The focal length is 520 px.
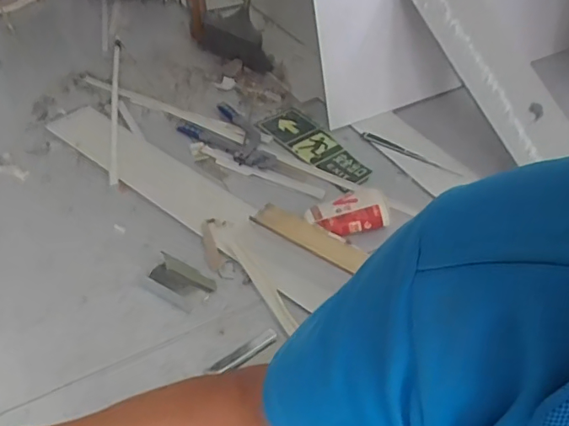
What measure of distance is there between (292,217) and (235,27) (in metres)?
0.650

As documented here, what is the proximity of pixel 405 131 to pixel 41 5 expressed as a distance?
1.170 m

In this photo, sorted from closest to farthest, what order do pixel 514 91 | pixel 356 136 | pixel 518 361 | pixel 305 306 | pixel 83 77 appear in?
pixel 518 361 < pixel 305 306 < pixel 514 91 < pixel 356 136 < pixel 83 77

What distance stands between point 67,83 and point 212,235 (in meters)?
0.685

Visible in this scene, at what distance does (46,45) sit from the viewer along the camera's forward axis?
1.551 metres

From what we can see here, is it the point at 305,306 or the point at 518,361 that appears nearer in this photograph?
the point at 518,361

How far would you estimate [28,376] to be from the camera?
0.860 m

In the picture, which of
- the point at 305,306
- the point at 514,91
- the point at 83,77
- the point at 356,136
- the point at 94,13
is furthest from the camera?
the point at 94,13

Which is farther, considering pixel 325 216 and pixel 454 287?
pixel 325 216

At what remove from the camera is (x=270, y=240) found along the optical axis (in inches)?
38.47

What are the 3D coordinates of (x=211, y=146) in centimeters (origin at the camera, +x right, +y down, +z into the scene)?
(-17.1, -15.7, 120.8)

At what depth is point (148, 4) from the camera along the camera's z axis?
166.2cm

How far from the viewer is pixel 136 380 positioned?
2.623 ft

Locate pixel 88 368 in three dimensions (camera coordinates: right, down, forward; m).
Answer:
(-0.332, 0.263, 0.875)

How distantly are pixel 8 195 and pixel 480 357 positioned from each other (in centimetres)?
110.7

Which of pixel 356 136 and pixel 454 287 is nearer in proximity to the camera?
pixel 454 287

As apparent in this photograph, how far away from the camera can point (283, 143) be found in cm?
123.2

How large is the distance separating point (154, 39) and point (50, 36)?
30.6cm

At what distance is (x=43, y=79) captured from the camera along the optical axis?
5.042 feet

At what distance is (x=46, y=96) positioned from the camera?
4.421ft

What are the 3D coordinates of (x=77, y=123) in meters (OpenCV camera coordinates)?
(-0.506, -0.219, 1.262)

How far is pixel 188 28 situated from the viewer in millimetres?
1633

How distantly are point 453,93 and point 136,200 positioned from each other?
0.774m
